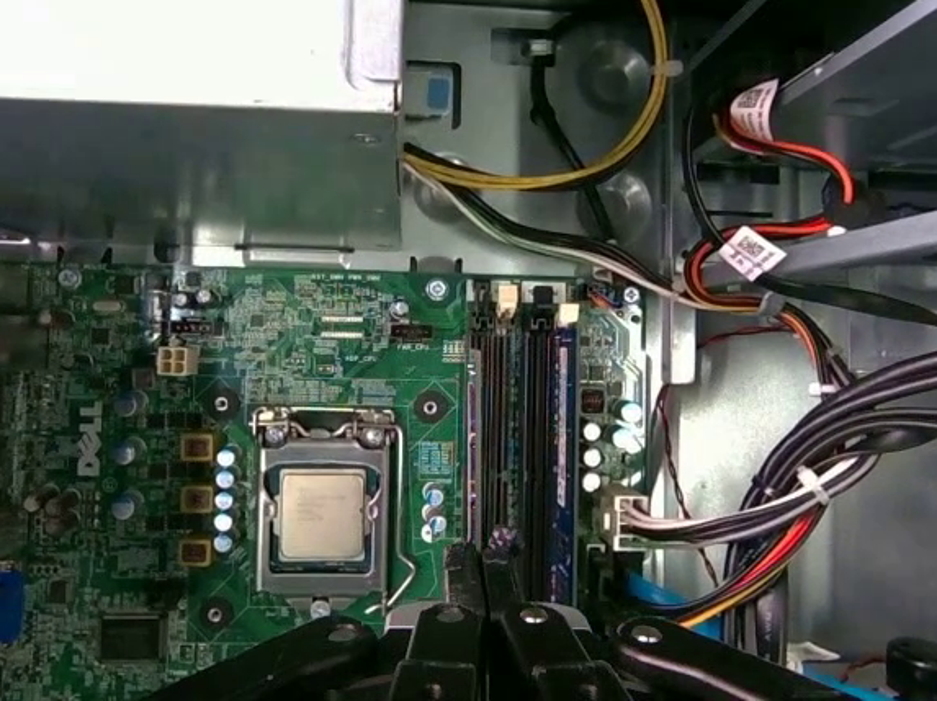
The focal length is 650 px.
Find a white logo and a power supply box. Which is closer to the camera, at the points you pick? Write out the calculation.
White logo: at (90, 415), depth ~ 23.1 cm
Power supply box: at (138, 79), depth ~ 9.7 cm
Compare the depths: 9.7 < 23.1
Closer to the camera: power supply box
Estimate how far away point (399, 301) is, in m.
0.238
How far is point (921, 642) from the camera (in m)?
0.242
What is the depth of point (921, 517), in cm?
26.4
